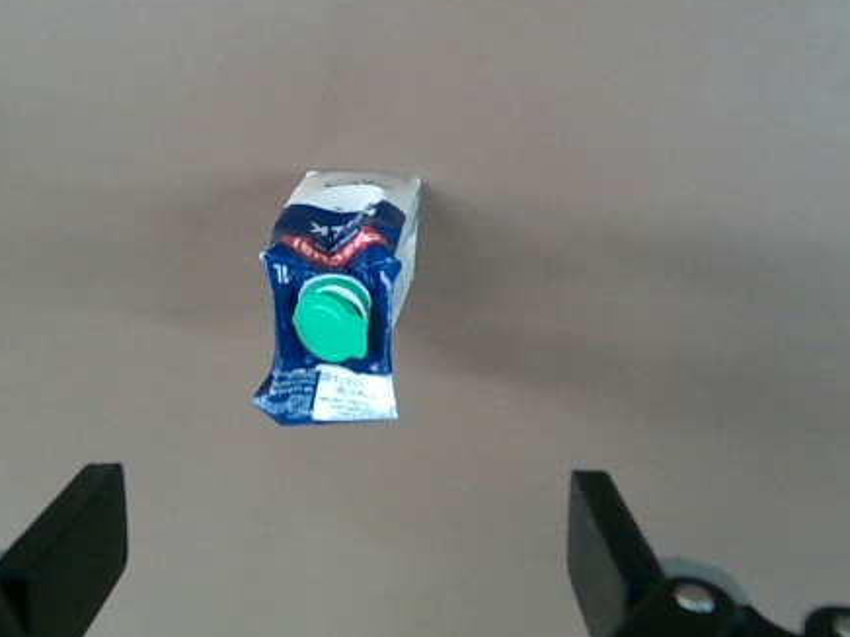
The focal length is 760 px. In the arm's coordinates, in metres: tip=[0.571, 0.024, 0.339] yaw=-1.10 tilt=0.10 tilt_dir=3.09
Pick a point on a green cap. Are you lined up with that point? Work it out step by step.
Green cap: pixel (332, 308)
Where the gripper would land: (393, 280)
Error right in the image ≈ -0.023 m
Error up in the image ≈ -0.005 m
Image right, in the arm's axes = (cos(yaw), sin(yaw)) = (cos(-1.10), sin(-1.10)) = (0.454, -0.891)
Image up, in the arm's axes = (-sin(yaw), cos(yaw)) = (0.891, 0.454)
Move = error right · image right + error up · image up = -0.023 · (0.454, -0.891) + (-0.005) · (0.891, 0.454) = (-0.015, 0.018) m
Goal = tip + move = (0.571, 0.024) + (-0.015, 0.018) = (0.556, 0.042) m
Length of the move = √((-0.015)² + 0.018²) = 0.023 m
Lined up (within 0.02 m)? 0.023 ≥ 0.02, so no
